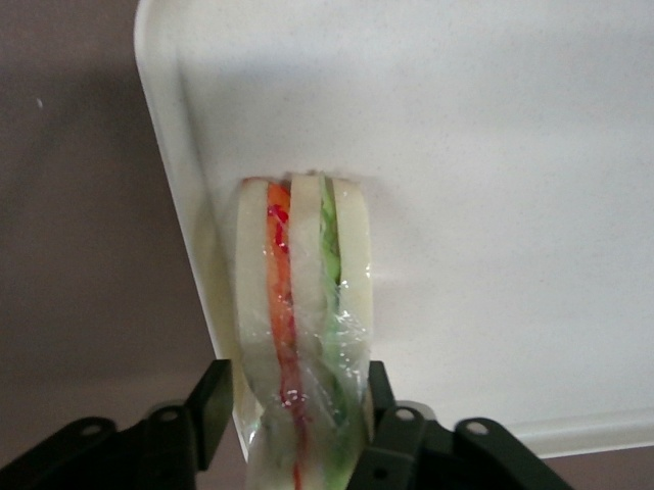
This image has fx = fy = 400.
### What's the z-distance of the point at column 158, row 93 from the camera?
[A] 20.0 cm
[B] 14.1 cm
B

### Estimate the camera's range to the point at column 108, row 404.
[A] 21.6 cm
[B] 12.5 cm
A

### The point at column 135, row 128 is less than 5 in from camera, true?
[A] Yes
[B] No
B

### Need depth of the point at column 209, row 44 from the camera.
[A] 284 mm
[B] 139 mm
B

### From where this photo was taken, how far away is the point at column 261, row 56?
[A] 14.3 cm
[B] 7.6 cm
A

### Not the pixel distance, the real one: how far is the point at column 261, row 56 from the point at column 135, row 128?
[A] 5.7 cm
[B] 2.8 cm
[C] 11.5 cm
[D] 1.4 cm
A

